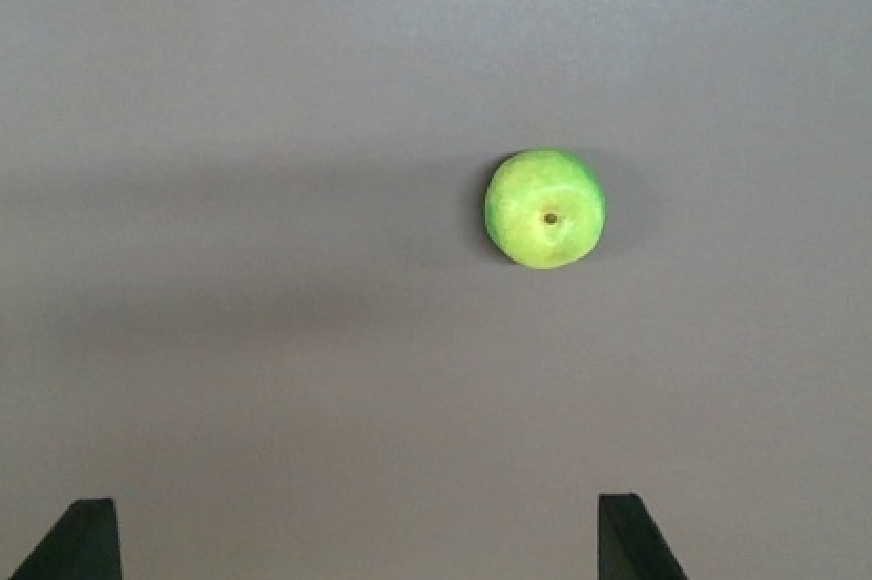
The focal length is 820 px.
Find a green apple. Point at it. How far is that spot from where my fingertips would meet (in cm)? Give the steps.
Where the fingertips would meet: at (359, 511), depth ≈ 16.4 cm
Green apple: at (545, 206), depth ≈ 53.8 cm
Forward = object depth - fingertip depth = 53.8 - 16.4 = 37.4 cm
Right of the fingertips ≈ 9.8 cm
Down from the fingertips ≈ -6.5 cm
Total distance = √(forward² + right² + down²) = √(37.4² + 9.8² + (-6.5)²) = 39.2 cm
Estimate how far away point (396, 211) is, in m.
0.61
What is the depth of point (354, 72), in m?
0.59
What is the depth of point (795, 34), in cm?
57.4
